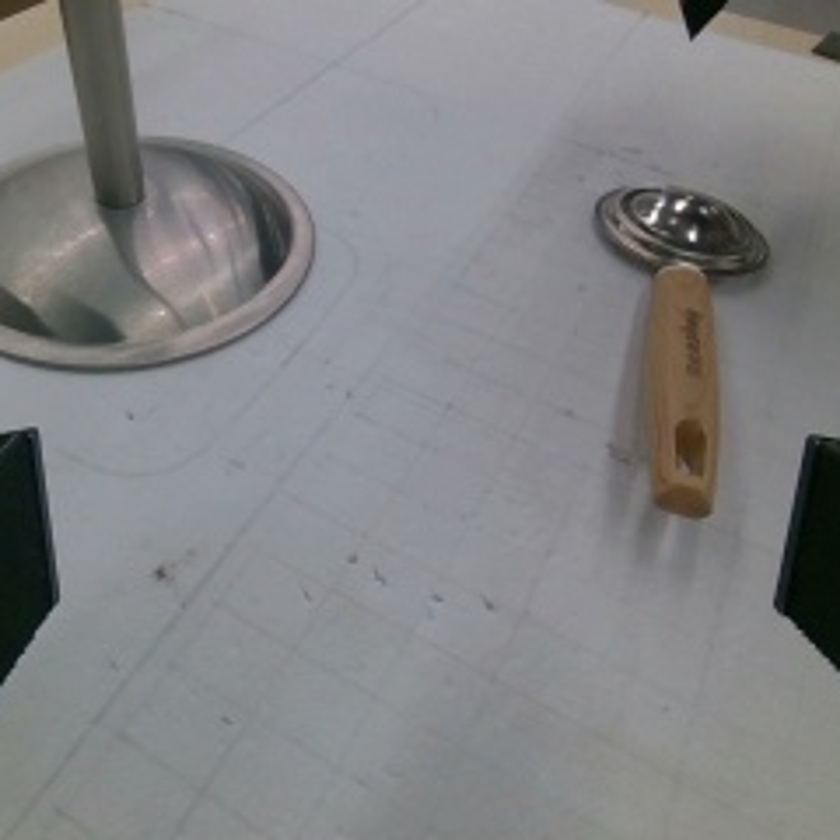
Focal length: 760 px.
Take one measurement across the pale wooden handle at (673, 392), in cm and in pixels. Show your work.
Physical size ≈ 1.9 cm
Edges: (649, 392), (715, 392)
Apparent size = 715 - 649 = 66 px
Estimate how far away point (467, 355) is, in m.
0.27
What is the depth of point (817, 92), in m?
0.44
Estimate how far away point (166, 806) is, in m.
0.17
